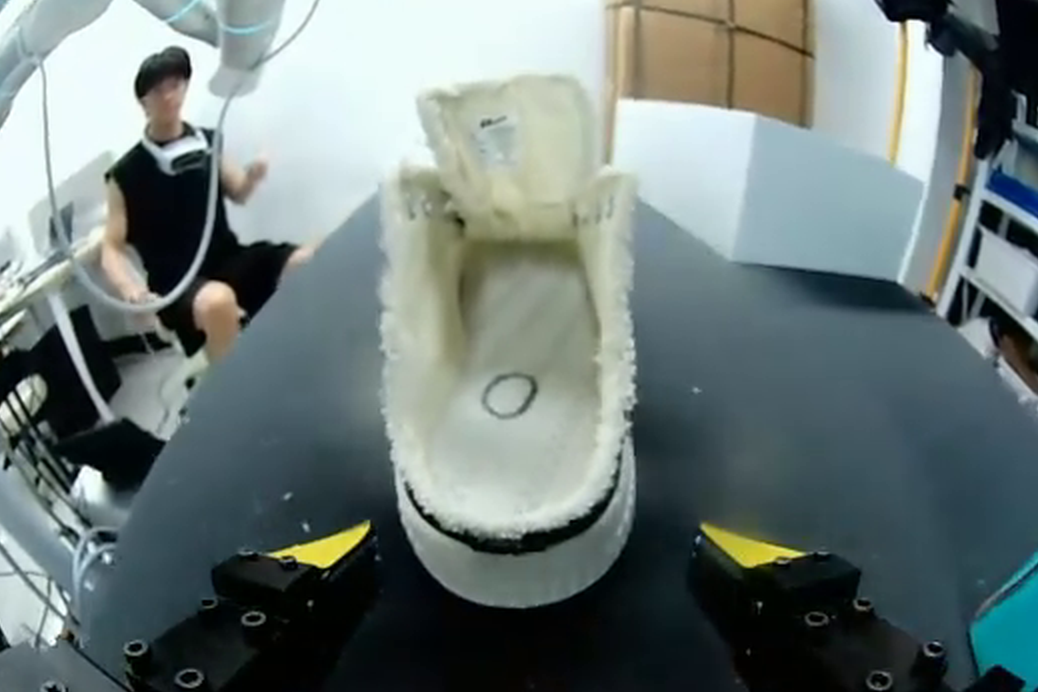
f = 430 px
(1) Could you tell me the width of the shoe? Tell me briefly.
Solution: About 7.6 centimetres across.
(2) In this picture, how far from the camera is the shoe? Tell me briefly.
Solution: Approximately 19.3 centimetres.
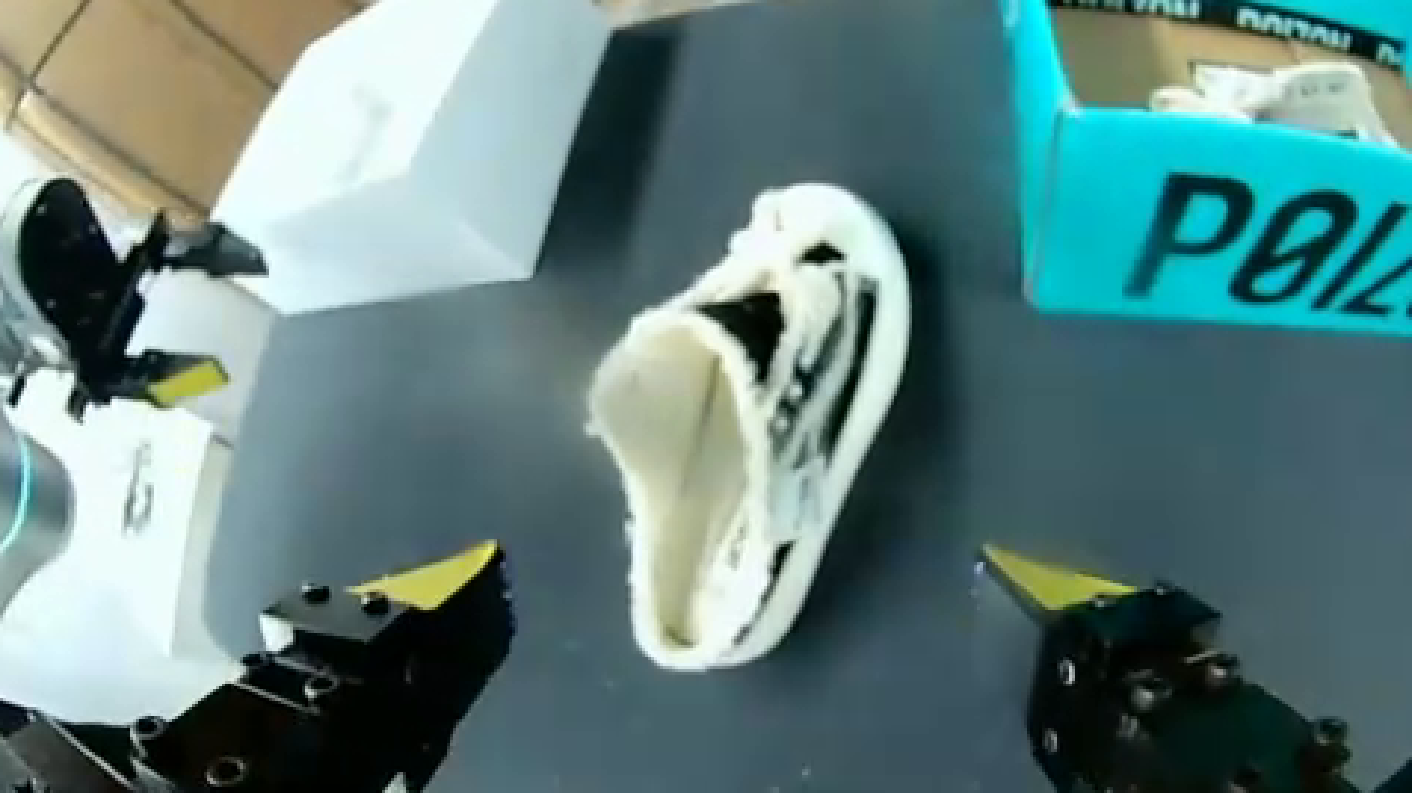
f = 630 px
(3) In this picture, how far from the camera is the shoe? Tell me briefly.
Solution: Approximately 23.3 centimetres.
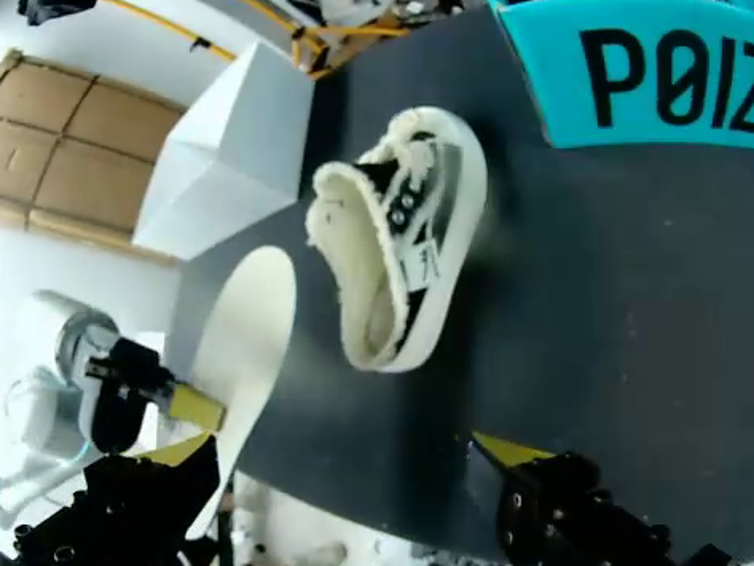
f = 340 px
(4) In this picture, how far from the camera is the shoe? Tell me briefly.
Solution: Approximately 23.2 centimetres.
